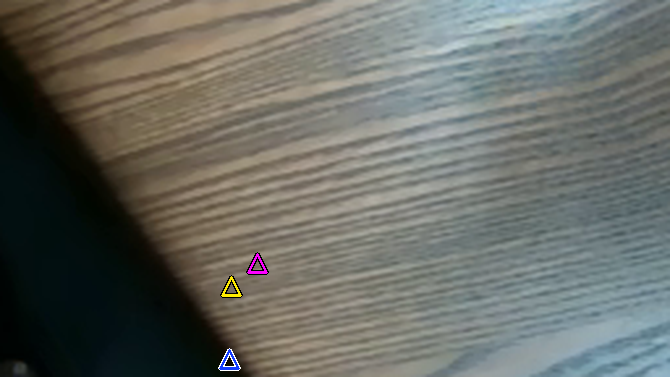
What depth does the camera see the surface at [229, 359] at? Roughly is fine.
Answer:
30 cm.
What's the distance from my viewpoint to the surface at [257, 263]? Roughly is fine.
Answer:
28 cm.
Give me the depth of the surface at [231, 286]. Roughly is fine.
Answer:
29 cm.
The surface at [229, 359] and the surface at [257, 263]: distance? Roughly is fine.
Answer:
4 cm.
